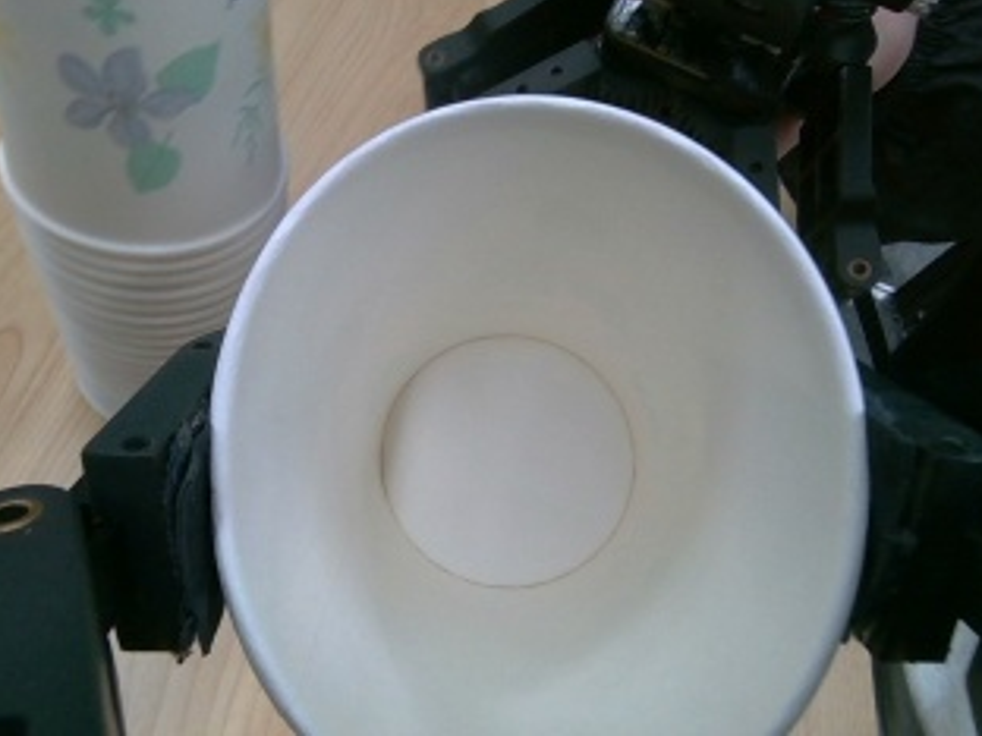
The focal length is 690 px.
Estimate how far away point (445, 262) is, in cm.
10.1
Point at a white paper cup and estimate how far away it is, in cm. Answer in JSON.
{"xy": [127, 64], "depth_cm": 13.4}
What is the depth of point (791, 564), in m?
0.08
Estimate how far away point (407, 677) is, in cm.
8.4
